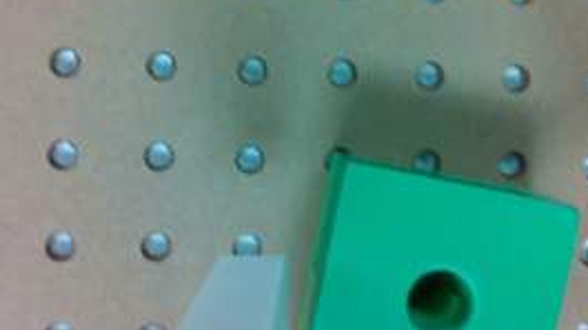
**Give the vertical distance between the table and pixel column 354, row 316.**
30 mm

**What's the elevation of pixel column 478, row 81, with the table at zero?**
0 mm

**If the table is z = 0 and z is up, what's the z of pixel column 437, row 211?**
30 mm

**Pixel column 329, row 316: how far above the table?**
30 mm

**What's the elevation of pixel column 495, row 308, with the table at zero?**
30 mm

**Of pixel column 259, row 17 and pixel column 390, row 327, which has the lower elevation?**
pixel column 259, row 17

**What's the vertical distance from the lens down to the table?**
191 mm

